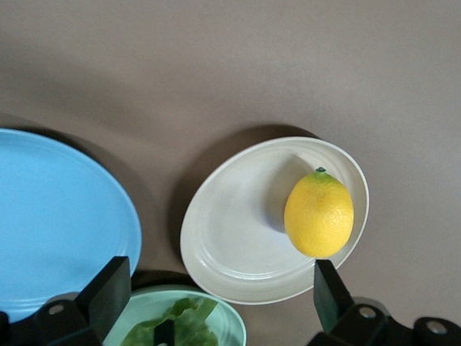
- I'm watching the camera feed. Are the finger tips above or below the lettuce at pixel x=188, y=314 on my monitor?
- above
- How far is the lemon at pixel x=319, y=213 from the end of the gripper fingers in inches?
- roughly 5.1in
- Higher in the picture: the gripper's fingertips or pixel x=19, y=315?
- the gripper's fingertips
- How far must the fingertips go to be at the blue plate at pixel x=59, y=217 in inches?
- roughly 7.0in
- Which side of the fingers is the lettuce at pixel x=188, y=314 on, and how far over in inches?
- left: 1.9in
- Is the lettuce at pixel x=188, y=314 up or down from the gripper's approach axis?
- down
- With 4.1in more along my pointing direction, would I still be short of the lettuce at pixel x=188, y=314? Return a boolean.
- true
